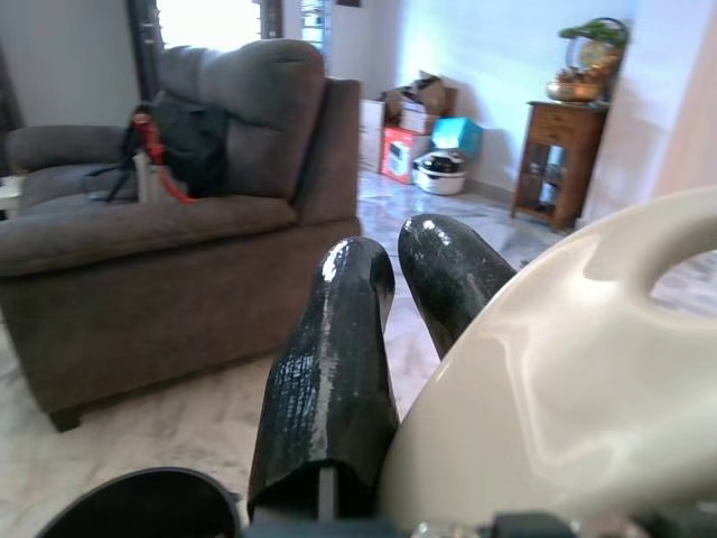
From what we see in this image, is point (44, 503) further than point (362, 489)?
Yes

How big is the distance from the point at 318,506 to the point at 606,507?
4.5cm

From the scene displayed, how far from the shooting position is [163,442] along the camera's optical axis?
106.6 cm

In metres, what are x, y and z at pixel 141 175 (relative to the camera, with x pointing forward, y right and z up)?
(1.154, -0.555, 0.221)

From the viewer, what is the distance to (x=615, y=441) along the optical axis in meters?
0.07

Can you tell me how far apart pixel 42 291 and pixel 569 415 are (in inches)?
41.76

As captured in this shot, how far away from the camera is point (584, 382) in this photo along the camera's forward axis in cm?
7.2

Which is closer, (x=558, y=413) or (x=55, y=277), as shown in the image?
(x=558, y=413)

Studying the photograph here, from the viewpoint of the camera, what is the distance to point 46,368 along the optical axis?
96.2 centimetres

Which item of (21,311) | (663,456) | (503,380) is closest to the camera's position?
(663,456)

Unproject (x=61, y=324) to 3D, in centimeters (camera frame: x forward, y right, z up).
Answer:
(93.6, -61.8, -13.0)

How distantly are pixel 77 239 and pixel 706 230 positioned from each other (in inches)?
40.19

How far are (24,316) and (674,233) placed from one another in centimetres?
109.9

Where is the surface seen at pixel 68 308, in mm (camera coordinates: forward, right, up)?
(930, -598, -97)

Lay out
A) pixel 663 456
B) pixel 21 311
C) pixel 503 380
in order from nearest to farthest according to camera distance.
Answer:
pixel 663 456
pixel 503 380
pixel 21 311

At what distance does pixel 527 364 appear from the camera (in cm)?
8.0

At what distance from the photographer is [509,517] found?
2.43 inches

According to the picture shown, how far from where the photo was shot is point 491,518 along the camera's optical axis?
7.1 cm

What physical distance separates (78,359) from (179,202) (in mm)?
407

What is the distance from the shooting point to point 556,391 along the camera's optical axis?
0.241 ft

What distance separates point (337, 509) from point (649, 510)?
0.05 meters

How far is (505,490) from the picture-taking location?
0.07 metres

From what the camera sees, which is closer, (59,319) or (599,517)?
(599,517)
